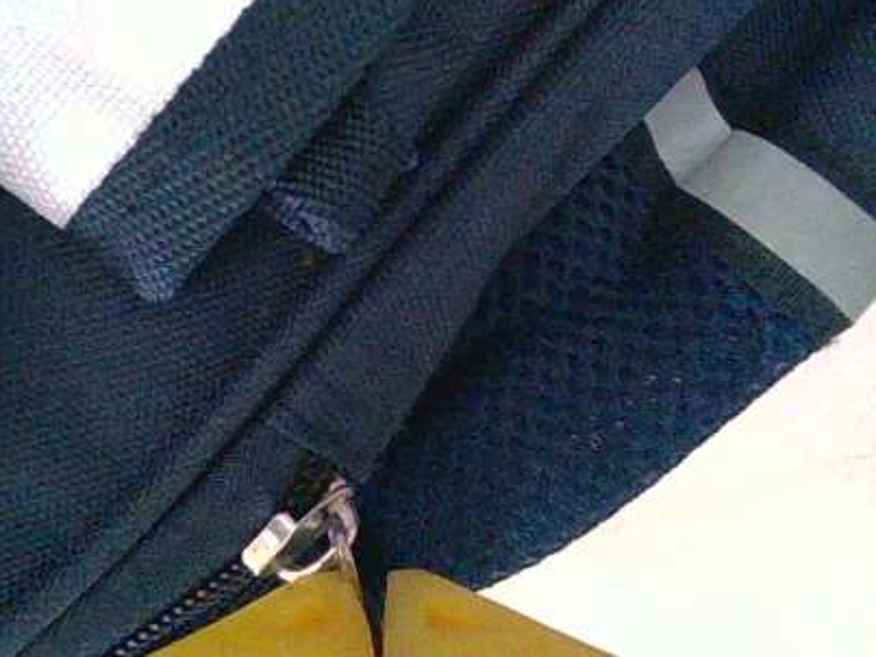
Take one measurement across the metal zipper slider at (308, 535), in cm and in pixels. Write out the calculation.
Real span: about 1.1 cm
Edges: (254, 538), (354, 534)
Span in pixels = sqrt((354 - 254)^2 + (538 - 534)^2) = 100 px
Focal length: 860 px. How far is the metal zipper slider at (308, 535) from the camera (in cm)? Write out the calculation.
Distance from the camera = focal length * real span / span in pixels = 860 * 1.1 / 100 = 9.5 cm
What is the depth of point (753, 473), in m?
0.15
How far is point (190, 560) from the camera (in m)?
0.10
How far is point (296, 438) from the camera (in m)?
0.09
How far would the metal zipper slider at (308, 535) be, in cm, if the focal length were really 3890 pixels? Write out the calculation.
Distance from the camera = focal length * real span / span in pixels = 3890 * 1.1 / 100 = 42.8 cm
